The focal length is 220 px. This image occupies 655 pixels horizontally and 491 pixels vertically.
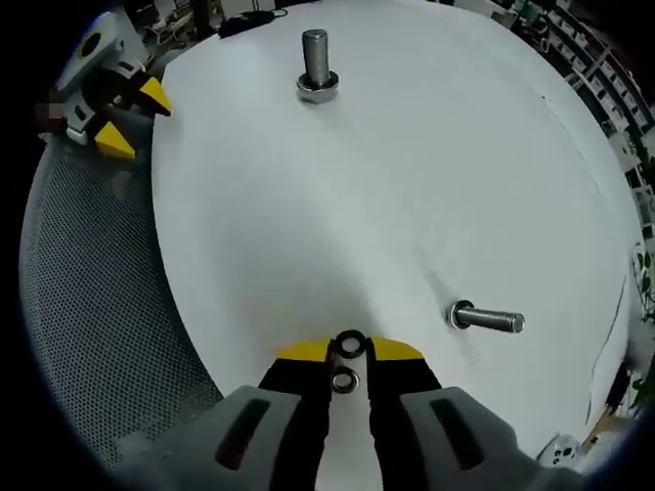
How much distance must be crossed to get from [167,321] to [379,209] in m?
0.194

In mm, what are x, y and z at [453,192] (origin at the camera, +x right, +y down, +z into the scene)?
(86, -39, 143)

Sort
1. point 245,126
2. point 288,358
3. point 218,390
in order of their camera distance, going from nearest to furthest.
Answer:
point 288,358 < point 218,390 < point 245,126

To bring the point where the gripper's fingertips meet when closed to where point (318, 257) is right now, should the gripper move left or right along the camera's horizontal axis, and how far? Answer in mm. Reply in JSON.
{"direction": "left", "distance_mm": 24}

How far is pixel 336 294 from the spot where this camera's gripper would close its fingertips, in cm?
2.9

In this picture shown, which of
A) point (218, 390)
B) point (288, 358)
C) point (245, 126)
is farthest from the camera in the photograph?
point (245, 126)

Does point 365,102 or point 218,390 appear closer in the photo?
point 218,390

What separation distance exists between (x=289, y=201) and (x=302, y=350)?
0.097 m

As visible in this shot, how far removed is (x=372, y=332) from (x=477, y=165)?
15.8 cm

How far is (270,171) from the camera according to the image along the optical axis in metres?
0.148

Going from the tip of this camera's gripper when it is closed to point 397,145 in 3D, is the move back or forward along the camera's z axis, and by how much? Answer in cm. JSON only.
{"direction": "forward", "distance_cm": 2.4}

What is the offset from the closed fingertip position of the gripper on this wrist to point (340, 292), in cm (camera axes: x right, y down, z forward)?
(-1.1, -2.7, 0.2)

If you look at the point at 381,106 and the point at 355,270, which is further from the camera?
the point at 381,106

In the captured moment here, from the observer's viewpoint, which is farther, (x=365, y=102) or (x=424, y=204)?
(x=365, y=102)

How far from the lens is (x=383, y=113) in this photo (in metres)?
0.159

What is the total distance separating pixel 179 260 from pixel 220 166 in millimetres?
83

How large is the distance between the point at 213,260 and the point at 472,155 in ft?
0.732

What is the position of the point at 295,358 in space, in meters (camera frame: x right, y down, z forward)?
(-0.018, 0.045, 0.076)

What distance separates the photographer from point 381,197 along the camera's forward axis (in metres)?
0.142

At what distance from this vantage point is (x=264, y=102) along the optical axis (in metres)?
0.165

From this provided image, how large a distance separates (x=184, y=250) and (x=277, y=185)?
8.9 cm

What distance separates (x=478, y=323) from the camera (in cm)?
9.2

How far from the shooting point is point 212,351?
121 millimetres

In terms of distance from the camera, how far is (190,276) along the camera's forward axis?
132 mm

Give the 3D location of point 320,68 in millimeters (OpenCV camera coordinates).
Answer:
(-15, -140, 128)

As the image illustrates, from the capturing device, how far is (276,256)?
0.442 ft

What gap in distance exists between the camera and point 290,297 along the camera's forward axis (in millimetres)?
129
